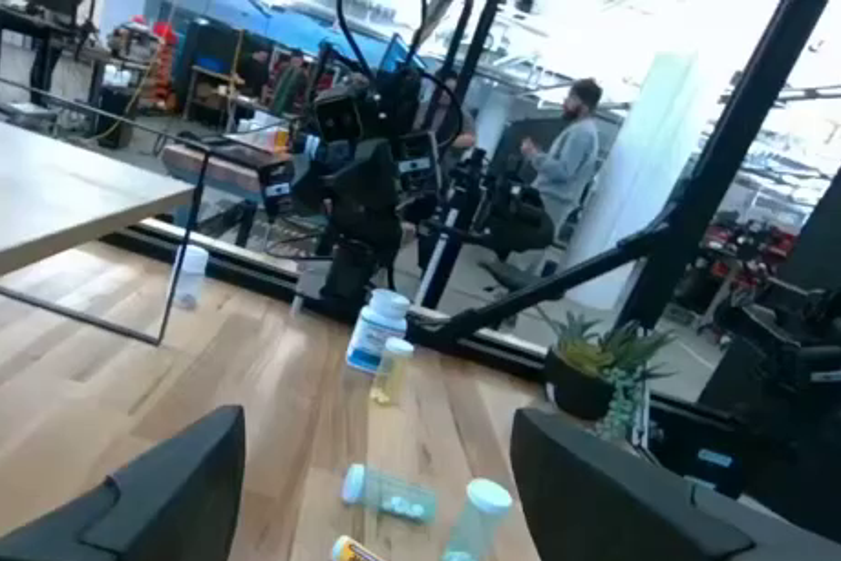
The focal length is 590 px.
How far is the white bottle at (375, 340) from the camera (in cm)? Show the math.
Real span ≈ 8.7 cm
Endpoints: (365, 369), (393, 292)
Span in pixels = √((393 − 365)² + (369 − 292)²) = 82 px
Distance = focal length × real span / span in pixels = 590 × 8.7 / 82 = 62.6 cm
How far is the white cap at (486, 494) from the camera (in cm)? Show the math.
Real span ≈ 2.6 cm
Endpoints: (473, 481), (505, 513)
Span in pixels = √((505 − 473)² + (513 − 481)²) = 45 px
Distance = focal length × real span / span in pixels = 590 × 2.6 / 45 = 34.1 cm
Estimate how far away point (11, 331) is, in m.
0.476
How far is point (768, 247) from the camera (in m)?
3.434
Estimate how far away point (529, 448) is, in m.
0.099
